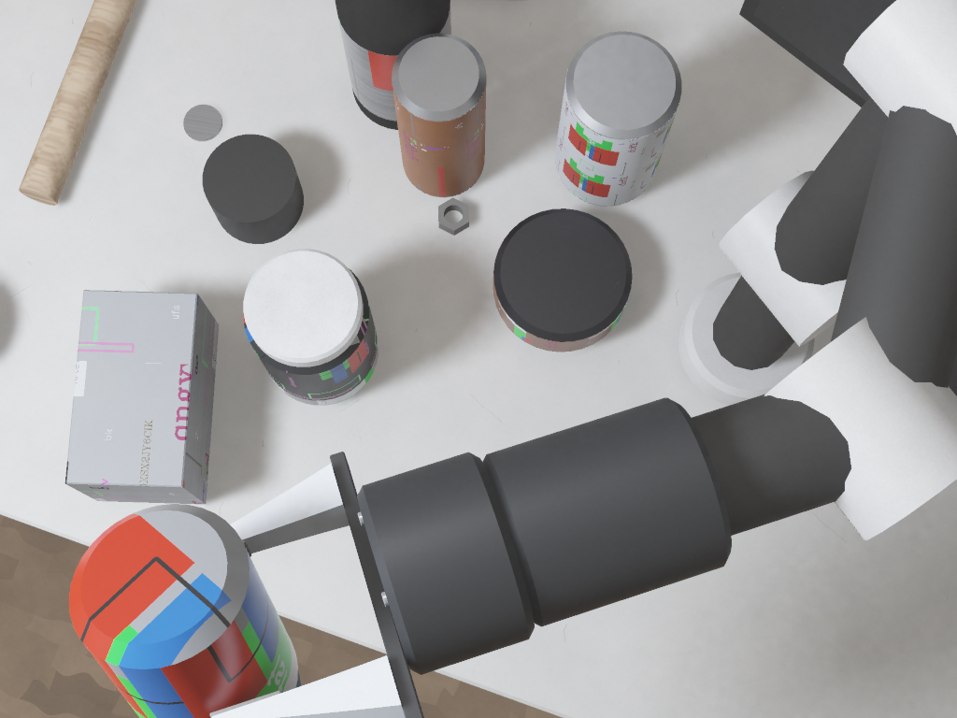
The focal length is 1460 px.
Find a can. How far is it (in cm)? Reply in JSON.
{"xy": [440, 113], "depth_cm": 80.6}
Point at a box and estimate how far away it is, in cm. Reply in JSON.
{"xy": [143, 397], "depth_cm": 82.9}
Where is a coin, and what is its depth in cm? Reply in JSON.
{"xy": [203, 122], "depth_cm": 94.4}
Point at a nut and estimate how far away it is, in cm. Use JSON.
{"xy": [449, 207], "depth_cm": 92.6}
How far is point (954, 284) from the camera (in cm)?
52.9
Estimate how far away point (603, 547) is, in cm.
50.8
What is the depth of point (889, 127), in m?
0.545
